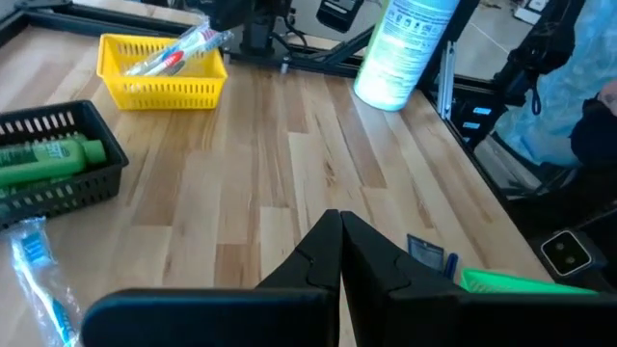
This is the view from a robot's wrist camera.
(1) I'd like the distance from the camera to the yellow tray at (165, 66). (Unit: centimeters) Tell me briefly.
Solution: The camera is 42.4 cm from the yellow tray at (165, 66).
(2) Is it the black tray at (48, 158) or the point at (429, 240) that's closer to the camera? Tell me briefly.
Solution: The nearer one is the black tray at (48, 158).
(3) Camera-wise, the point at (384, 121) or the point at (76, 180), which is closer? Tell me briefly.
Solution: That would be the point at (76, 180).
